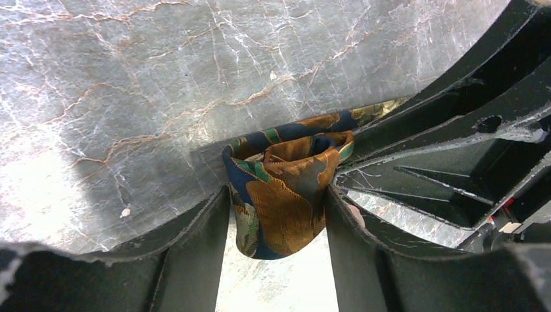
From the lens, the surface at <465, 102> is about 14.7 cm away.
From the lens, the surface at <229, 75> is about 15.1 cm away.
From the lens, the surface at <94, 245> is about 12.6 cm away.
